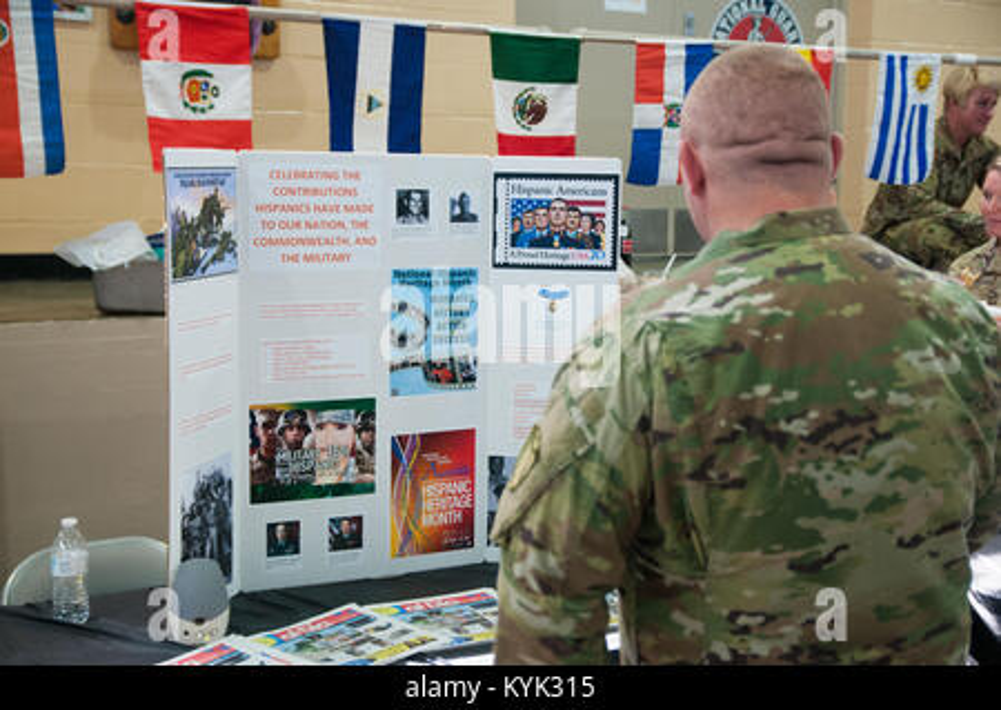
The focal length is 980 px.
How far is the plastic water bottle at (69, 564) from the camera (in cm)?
181.6
